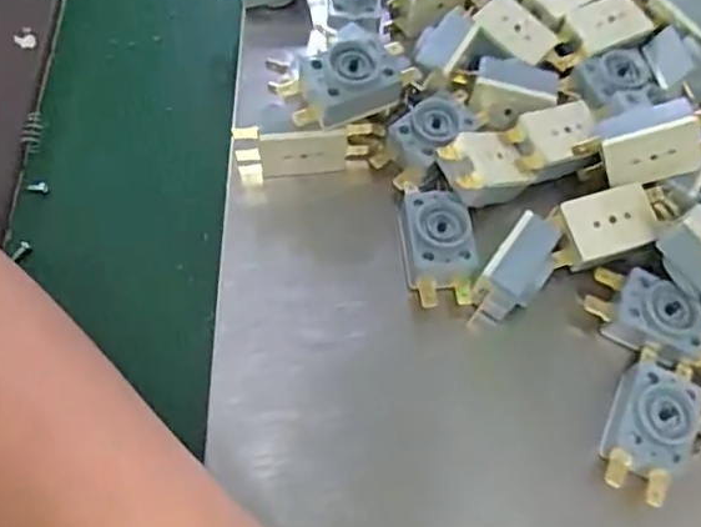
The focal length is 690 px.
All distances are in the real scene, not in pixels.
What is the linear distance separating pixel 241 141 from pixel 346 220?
0.188ft

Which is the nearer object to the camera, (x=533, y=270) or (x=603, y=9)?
(x=533, y=270)

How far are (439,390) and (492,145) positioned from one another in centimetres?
10.6

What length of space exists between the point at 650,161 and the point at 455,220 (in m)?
0.085

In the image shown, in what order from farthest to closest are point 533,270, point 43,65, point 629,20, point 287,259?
point 43,65 > point 629,20 > point 287,259 > point 533,270

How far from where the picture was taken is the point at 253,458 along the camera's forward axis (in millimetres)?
253

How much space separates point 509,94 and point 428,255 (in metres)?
0.092

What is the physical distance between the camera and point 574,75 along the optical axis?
335 mm

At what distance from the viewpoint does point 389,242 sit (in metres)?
0.298

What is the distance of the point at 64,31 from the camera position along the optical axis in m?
0.380

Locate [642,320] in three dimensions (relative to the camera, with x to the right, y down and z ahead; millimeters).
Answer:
(116, 23, 275)

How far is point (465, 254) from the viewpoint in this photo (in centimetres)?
27.8

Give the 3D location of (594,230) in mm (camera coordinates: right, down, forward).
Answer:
(101, -14, 288)

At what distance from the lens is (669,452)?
0.821 feet

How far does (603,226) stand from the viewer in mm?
288

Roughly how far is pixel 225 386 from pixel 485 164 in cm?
13.8

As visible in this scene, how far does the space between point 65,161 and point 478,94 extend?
0.666 ft

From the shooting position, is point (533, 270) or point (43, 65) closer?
point (533, 270)

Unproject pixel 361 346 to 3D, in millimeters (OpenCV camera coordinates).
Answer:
(4, 33, 279)

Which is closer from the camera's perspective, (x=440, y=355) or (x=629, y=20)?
(x=440, y=355)

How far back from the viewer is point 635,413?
10.07 inches

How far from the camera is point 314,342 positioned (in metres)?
0.279

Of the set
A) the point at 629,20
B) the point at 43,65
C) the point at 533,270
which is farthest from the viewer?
the point at 43,65
